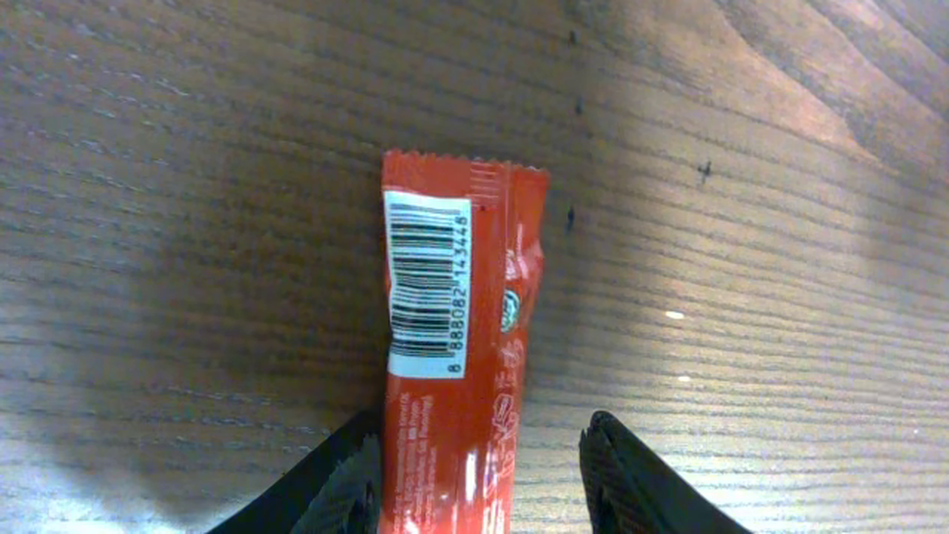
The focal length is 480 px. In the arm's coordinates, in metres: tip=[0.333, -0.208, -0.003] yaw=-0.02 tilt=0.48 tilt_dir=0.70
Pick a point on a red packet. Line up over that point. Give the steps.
Red packet: pixel (451, 341)
Going straight down, the gripper lands at: (472, 436)
Gap right in the image ~ -0.006 m
Gap up in the image ~ 0.021 m
Image right, in the arm's axes = (cos(yaw), sin(yaw)) = (cos(-0.02), sin(-0.02)) = (1.000, -0.020)
Image up, in the arm's axes = (-sin(yaw), cos(yaw)) = (0.020, 1.000)
Move = gap right * image right + gap up * image up = -0.006 * (1.000, -0.020) + 0.021 * (0.020, 1.000) = (-0.006, 0.021) m
Target = tip + move = (0.333, -0.208) + (-0.006, 0.021) = (0.327, -0.187) m
Length of the move = sqrt((-0.006)**2 + 0.021**2) = 0.022 m
Lined up before the move (within 0.02 m)? 0.022 >= 0.02, so no
